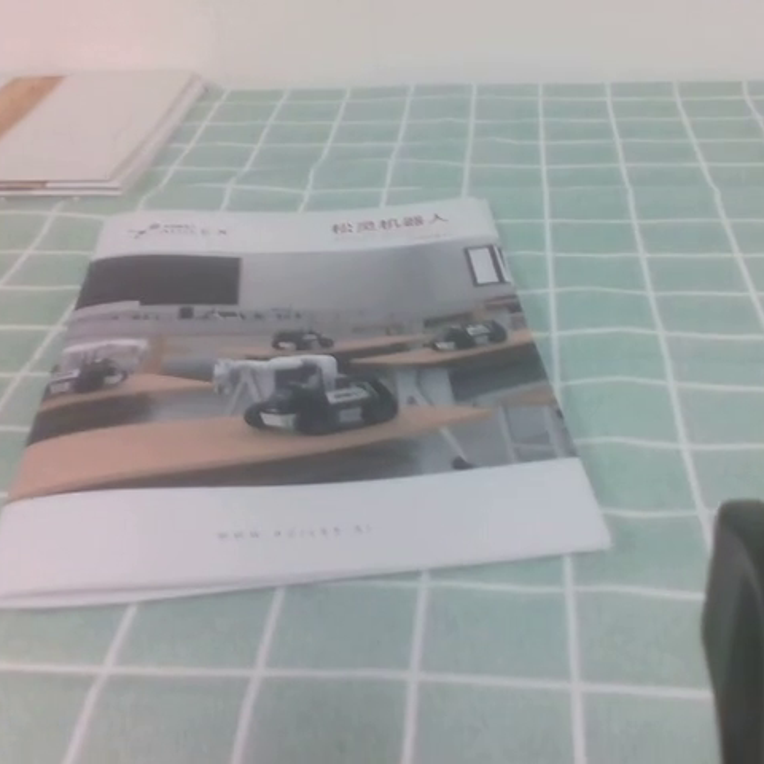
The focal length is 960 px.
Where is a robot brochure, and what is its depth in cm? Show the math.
Pixel: (304, 397)
Edges: (35, 417), (556, 361)
Span in pixels = sqrt((556 - 35)^2 + (417 - 361)^2) = 524 px
Physical span ≈ 21.6 cm
Distance from the camera = focal length * physical span / span in pixels = 960 * 21.6 / 524 = 39.6 cm
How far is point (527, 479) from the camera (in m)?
0.351
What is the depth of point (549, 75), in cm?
69.1
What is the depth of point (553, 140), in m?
0.610
